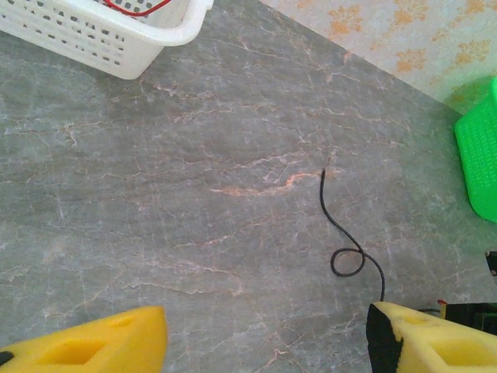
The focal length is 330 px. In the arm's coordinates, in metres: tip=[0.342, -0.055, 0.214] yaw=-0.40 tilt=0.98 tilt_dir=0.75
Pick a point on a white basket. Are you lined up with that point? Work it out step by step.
White basket: pixel (84, 31)
Spot straight below the gripper: (137, 333)
Error right in the image ≈ -0.080 m
Error up in the image ≈ 0.208 m
Image right, in the arm's axes = (cos(yaw), sin(yaw)) = (cos(-0.40), sin(-0.40)) = (0.921, -0.389)
Image up, in the arm's axes = (-sin(yaw), cos(yaw)) = (0.389, 0.921)
Move = error right × image right + error up × image up = -0.080 × (0.921, -0.389) + 0.208 × (0.389, 0.921) = (0.007, 0.223) m
Target = tip + move = (0.342, -0.055) + (0.007, 0.223) = (0.349, 0.168) m
Distance to move = √(0.007² + 0.223²) = 0.223 m
Lined up (within 0.02 m)? 0.223 ≥ 0.02, so no
